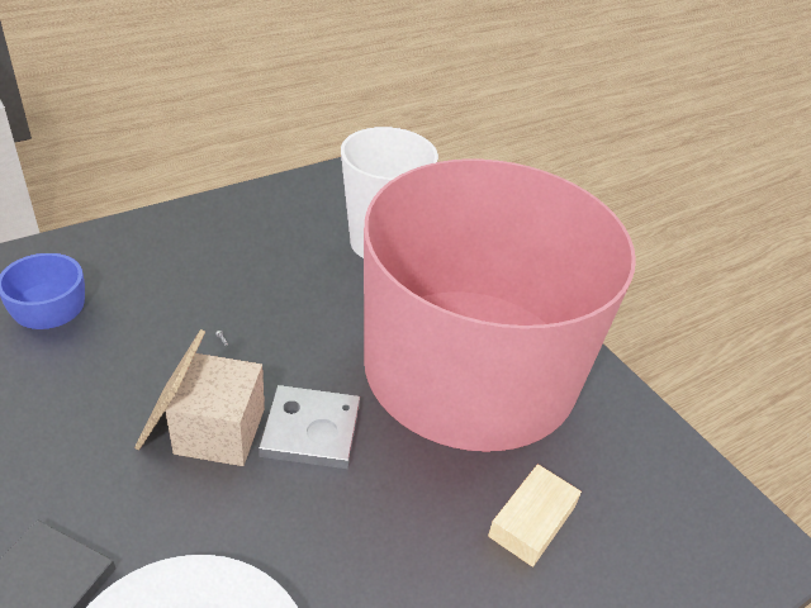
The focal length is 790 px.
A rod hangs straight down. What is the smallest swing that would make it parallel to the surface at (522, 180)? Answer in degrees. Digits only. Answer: 3
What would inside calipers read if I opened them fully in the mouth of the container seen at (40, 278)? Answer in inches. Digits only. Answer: 2.4
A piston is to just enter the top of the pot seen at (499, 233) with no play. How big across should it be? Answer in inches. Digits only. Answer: 7.7
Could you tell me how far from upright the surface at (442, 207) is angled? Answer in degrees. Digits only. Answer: 3
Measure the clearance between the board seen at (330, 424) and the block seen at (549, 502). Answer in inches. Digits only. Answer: 4.5
